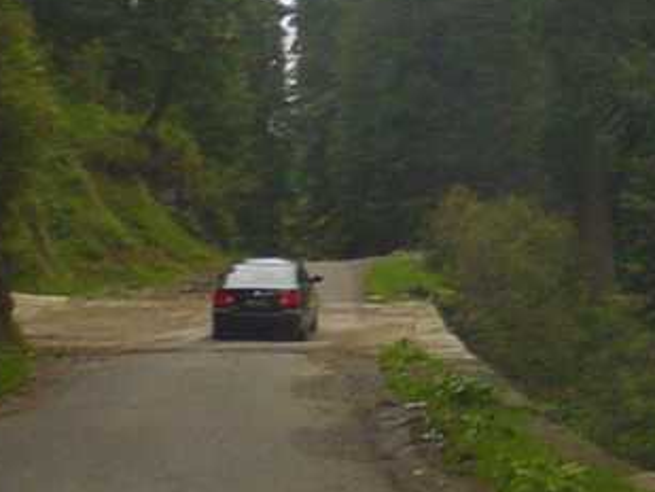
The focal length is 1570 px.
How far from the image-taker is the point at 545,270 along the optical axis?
1148 inches

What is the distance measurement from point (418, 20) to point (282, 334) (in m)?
23.7

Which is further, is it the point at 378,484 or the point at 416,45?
the point at 416,45

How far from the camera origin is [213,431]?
1511 cm

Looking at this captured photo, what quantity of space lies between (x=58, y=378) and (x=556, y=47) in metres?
18.6

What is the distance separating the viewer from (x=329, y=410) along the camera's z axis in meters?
17.1

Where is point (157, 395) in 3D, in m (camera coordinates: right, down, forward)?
(-1.99, 1.77, 18.71)

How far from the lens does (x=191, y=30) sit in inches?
2185

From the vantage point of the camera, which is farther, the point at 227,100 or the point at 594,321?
the point at 227,100

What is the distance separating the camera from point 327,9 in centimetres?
7426

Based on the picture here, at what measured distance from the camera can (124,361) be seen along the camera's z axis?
950 inches

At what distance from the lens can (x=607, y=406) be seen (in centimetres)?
2458

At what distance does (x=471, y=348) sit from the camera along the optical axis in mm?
29165

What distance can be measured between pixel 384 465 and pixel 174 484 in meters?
2.11

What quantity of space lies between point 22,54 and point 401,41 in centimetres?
3217

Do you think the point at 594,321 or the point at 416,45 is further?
the point at 416,45

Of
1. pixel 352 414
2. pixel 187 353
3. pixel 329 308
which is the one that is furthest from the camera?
pixel 329 308

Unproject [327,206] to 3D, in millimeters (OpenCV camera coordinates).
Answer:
(21, -1921, 77680)

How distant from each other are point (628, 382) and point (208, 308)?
15485 mm

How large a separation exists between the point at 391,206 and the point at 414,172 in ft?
19.7

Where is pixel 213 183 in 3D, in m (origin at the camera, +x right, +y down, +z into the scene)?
(-5.19, -2.84, 72.51)

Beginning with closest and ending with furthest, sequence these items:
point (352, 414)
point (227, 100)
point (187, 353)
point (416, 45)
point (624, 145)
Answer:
point (352, 414), point (624, 145), point (187, 353), point (416, 45), point (227, 100)

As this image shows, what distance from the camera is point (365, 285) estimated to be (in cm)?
4593
